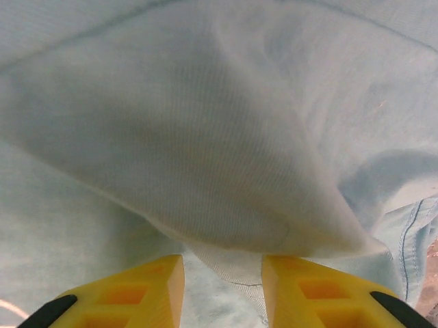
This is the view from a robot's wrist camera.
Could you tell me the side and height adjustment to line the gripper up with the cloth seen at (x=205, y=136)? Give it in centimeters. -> left by 0.5 centimeters; up by 4.6 centimeters
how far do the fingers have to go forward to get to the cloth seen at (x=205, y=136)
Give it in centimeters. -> 0.5 centimeters
